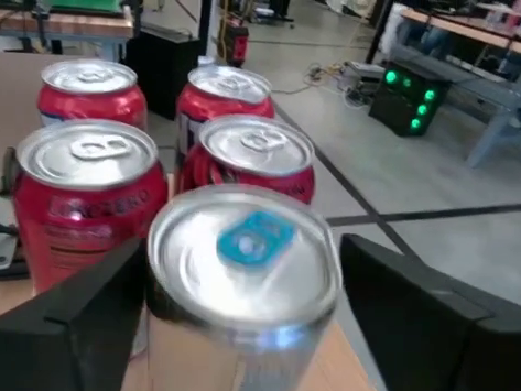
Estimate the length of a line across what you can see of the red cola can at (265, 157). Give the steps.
Real size ≈ 5.6 cm
Edge pixels: (190, 151), (311, 162)
Size in pixels = √((311 - 190)² + (162 - 151)²) = 121 px
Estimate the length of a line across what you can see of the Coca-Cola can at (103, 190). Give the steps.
Real size ≈ 6.1 cm
Edge pixels: (16, 217), (164, 173)
Size in pixels = √((164 - 16)² + (217 - 173)²) = 154 px
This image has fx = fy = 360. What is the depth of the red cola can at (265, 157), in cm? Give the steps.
Depth = focal length × real size / size in pixels = 360 × 5.6 / 121 = 16.7 cm
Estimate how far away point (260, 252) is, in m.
0.099
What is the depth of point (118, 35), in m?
1.543
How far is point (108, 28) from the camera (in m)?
1.513
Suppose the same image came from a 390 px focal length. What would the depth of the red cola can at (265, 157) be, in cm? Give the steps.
Depth = focal length × real size / size in pixels = 390 × 5.6 / 121 = 18.0 cm
